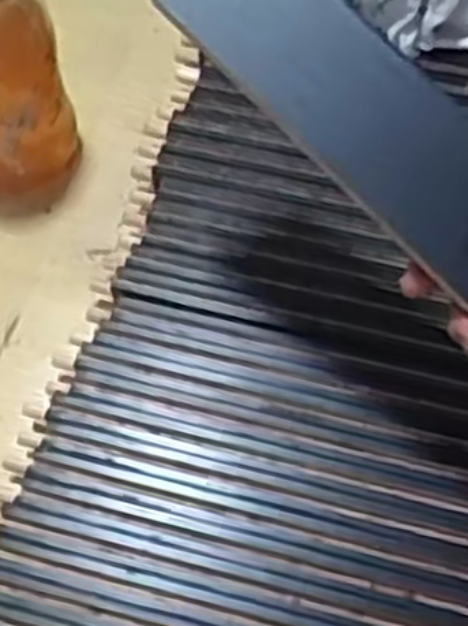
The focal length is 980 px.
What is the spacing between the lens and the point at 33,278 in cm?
60.1

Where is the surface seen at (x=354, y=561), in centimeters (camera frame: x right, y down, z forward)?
(5.7, 11.8, 46.6)

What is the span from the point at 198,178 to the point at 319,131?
0.18 m

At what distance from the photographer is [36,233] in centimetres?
61.9

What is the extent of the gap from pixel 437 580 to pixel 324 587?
5.4 centimetres

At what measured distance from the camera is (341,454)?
49.2 cm

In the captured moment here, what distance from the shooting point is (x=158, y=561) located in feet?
1.53

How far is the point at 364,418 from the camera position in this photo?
1.642 ft

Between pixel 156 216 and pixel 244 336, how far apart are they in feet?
0.30

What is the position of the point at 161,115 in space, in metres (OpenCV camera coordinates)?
(-0.044, -0.121, 0.605)

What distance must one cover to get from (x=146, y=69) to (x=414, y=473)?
1.137ft

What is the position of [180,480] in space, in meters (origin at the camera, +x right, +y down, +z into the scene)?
(-0.026, 0.083, 0.486)

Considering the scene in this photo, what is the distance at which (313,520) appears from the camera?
0.47 meters

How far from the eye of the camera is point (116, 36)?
0.69m

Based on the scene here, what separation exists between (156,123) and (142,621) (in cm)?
29.8

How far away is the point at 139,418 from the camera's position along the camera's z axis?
502mm

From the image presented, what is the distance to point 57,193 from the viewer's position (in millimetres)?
634
